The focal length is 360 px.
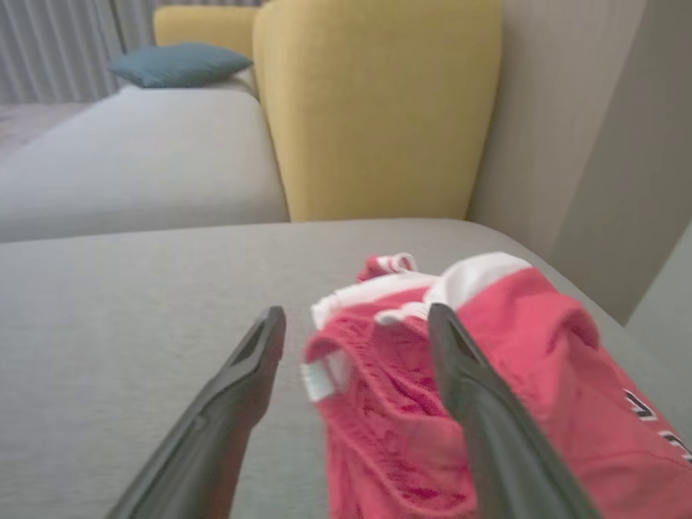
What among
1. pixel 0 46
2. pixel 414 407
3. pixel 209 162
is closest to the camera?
pixel 414 407

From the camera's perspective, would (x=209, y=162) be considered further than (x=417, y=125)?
Yes

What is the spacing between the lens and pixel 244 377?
0.08 meters

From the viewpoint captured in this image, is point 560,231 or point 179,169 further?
point 179,169

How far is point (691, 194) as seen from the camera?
0.43 metres

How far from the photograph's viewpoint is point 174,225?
1.877 ft

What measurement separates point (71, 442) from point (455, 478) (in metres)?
0.20

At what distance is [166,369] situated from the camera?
230 mm

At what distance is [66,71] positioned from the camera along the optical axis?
9.970 feet

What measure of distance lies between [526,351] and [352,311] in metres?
0.09

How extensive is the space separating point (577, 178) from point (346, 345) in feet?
1.39

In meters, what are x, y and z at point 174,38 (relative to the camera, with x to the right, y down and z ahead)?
(-1.118, -1.442, 2.405)

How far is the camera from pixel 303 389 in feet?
0.73

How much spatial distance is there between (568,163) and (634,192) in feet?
0.29

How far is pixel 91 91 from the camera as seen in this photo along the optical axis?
315.4 centimetres

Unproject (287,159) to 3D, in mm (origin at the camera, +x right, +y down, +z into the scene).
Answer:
(-96, -164, 603)

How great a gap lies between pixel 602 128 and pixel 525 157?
4.58 inches

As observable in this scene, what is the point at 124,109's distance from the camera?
3.420 feet

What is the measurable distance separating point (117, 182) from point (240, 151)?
0.27 metres

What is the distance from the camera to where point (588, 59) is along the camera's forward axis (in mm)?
412

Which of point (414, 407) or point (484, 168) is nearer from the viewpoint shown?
point (414, 407)

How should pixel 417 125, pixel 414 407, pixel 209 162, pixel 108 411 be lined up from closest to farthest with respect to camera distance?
1. pixel 414 407
2. pixel 108 411
3. pixel 417 125
4. pixel 209 162

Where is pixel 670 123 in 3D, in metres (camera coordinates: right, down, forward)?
(0.369, -0.155, 0.396)
